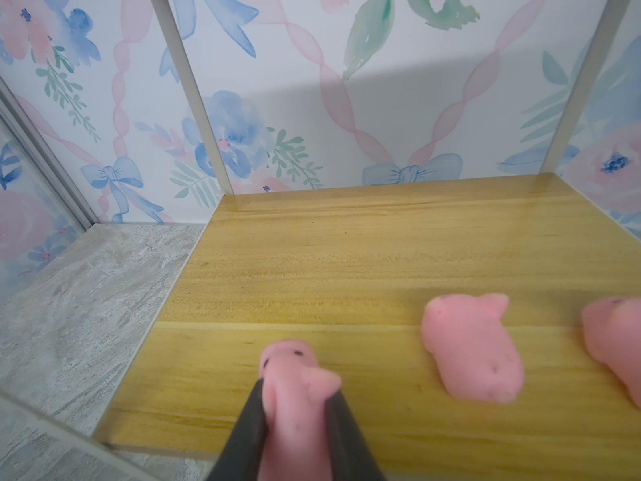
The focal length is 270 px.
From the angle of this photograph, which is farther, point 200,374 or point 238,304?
point 238,304

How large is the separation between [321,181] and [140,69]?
0.323 m

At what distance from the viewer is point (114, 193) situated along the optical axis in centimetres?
53.7

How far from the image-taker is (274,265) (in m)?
0.186

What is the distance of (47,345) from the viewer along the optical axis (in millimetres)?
339

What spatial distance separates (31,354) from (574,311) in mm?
562

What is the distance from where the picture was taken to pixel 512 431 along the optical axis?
0.367ft

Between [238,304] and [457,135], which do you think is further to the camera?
[457,135]

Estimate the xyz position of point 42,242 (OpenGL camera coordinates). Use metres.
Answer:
(-0.579, -0.003, -0.507)

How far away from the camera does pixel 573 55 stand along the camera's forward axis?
1.092 feet

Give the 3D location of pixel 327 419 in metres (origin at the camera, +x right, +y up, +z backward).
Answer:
(0.002, -0.046, -0.075)

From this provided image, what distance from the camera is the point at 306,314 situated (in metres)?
0.156

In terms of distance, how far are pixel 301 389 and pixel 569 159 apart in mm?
488

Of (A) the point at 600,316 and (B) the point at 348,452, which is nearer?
(B) the point at 348,452

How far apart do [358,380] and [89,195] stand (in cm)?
69.4

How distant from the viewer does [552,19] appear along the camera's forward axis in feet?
1.037

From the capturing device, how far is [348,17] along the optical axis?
330mm

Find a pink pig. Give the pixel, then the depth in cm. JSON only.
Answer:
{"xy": [293, 375], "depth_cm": 8.3}
